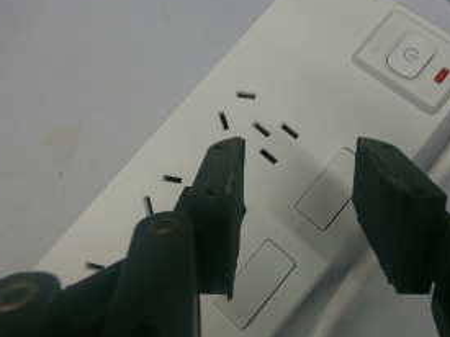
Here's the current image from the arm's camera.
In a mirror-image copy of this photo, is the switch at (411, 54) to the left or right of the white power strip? Left.
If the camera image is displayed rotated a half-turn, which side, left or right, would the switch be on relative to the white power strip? Left.
